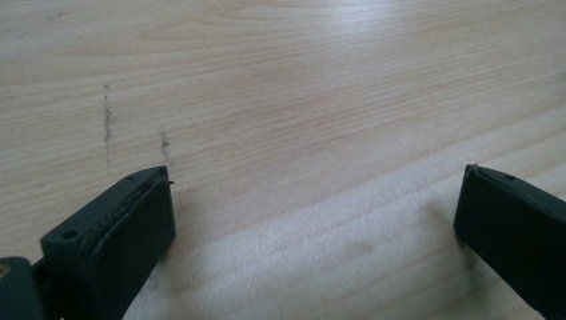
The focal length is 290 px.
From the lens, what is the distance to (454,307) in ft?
0.28

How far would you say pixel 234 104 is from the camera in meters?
0.12

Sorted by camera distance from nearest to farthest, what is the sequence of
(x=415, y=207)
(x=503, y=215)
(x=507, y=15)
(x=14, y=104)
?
(x=503, y=215)
(x=415, y=207)
(x=14, y=104)
(x=507, y=15)

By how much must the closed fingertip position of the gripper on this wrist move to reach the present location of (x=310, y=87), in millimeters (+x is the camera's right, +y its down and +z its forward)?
(1, -37, 9)

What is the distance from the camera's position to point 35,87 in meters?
0.12

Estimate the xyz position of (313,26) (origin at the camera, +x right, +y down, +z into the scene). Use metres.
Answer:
(0.015, -0.064, 0.138)

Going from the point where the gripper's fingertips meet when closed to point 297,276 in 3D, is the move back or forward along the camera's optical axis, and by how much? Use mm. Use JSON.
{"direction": "back", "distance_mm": 24}

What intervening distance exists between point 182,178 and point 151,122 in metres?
0.03

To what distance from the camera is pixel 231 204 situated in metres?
0.10

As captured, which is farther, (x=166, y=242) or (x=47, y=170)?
(x=47, y=170)

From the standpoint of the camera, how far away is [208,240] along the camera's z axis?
3.68 inches

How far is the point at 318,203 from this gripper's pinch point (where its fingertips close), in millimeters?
16

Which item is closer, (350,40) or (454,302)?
(454,302)

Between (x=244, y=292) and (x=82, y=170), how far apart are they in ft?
0.24

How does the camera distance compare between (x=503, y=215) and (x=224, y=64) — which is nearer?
(x=503, y=215)

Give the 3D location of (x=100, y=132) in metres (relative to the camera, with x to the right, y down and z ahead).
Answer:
(-0.071, -0.010, 0.112)

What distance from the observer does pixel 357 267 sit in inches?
3.52

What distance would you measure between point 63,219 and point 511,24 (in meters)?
0.21

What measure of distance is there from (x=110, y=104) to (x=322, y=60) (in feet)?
0.30

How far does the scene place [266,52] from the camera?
5.13 inches

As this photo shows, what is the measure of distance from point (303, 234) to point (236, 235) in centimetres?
2.2

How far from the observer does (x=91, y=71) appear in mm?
126

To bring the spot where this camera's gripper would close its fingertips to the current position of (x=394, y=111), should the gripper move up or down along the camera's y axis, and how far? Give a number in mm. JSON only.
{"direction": "up", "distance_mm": 26}

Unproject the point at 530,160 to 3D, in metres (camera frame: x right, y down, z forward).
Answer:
(0.091, 0.000, 0.105)

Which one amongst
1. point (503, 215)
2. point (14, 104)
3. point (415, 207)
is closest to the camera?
point (503, 215)

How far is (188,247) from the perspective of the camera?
0.09m

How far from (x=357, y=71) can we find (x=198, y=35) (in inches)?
2.98
